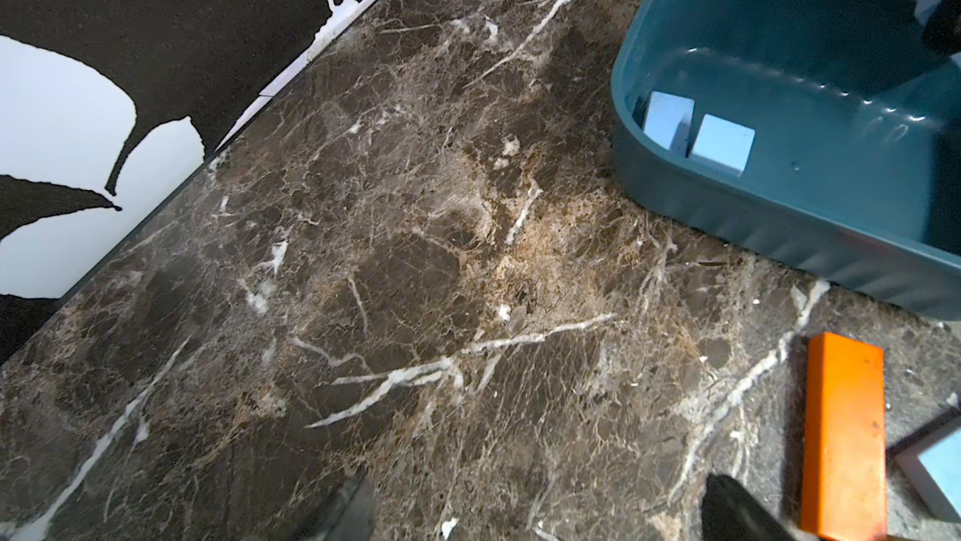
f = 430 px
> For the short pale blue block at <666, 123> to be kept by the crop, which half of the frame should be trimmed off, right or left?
left
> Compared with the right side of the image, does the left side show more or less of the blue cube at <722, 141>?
less
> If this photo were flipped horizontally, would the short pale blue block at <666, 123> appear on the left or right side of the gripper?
left
